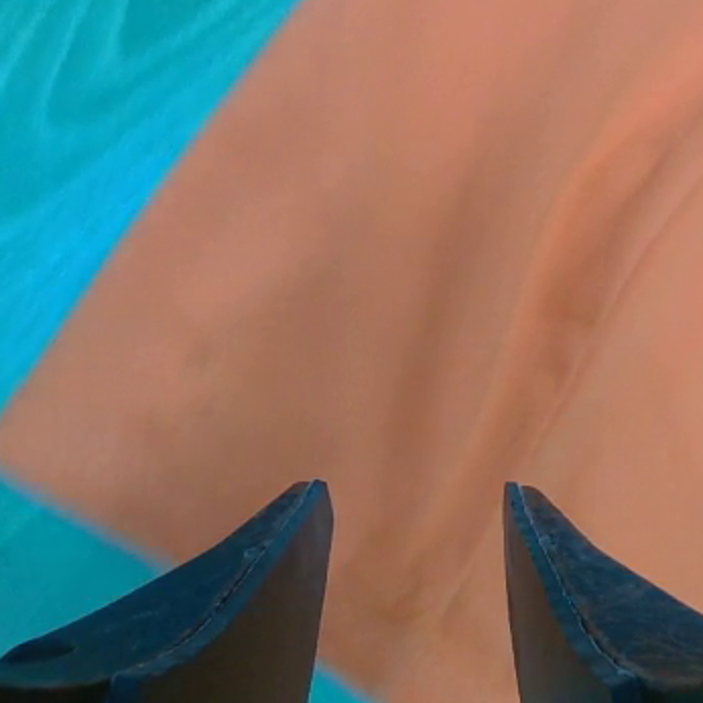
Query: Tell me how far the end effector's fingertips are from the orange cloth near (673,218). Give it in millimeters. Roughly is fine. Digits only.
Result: 115
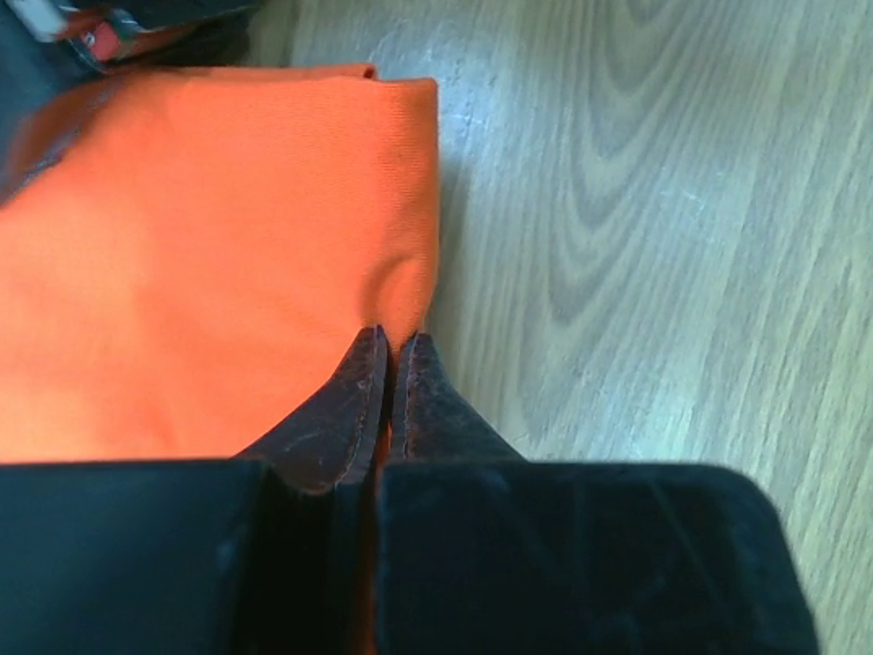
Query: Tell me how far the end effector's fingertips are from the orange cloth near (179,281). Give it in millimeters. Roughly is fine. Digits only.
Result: 73
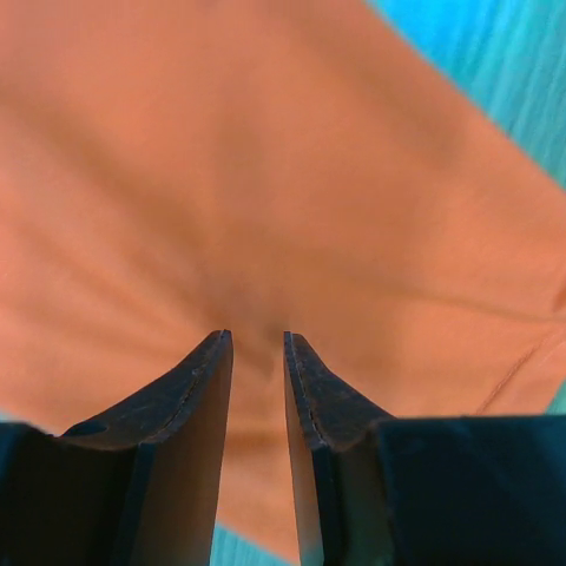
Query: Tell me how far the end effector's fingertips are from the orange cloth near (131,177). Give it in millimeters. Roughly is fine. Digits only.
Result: 70
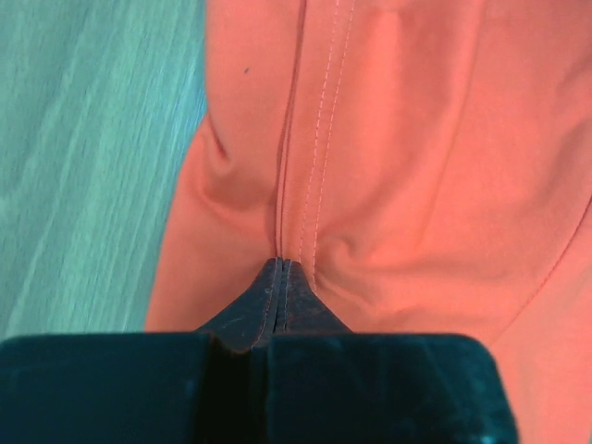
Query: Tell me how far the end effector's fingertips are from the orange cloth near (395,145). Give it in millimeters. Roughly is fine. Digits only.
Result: 68
